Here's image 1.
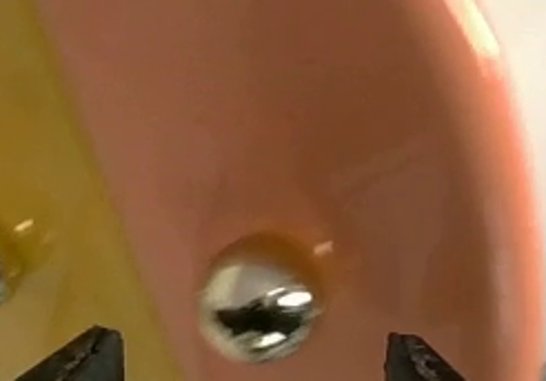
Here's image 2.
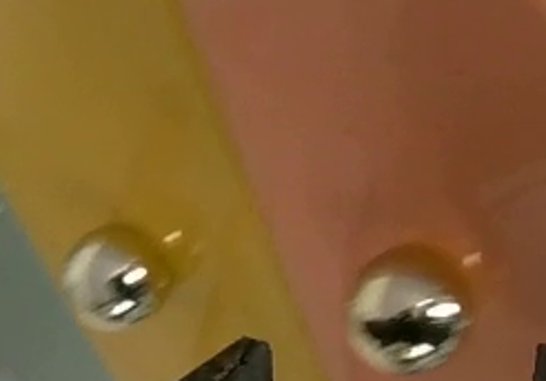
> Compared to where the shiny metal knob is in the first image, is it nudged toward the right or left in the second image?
Right
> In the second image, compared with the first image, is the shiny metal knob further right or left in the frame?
Right
